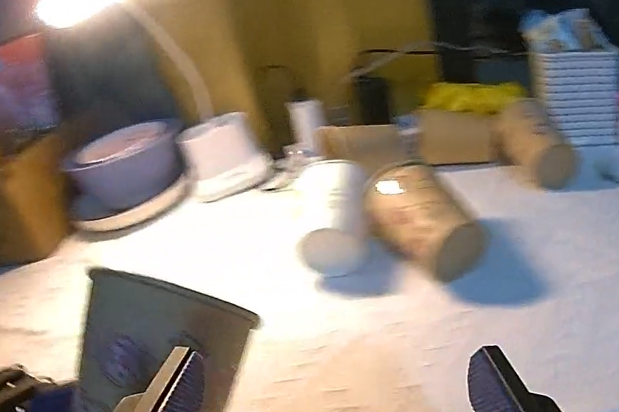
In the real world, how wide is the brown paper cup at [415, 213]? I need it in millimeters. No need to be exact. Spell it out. Fifty-nine millimetres.
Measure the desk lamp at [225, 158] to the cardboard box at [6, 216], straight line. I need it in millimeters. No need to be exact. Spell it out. Three hundred millimetres.
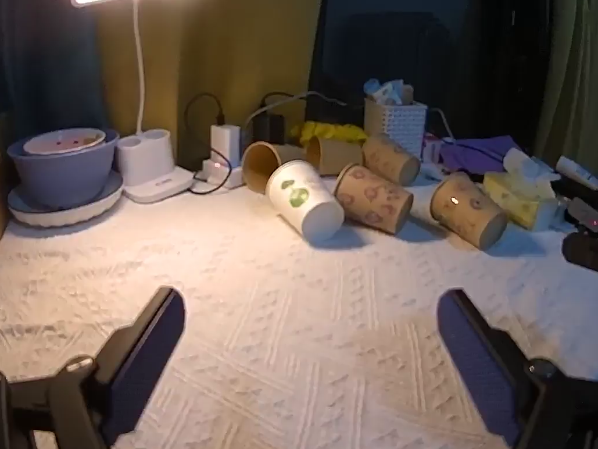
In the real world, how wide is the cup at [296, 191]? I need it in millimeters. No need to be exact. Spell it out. Fifty-seven millimetres.
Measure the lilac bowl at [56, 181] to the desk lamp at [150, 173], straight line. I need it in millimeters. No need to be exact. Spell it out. One hundred fifty-five millimetres.
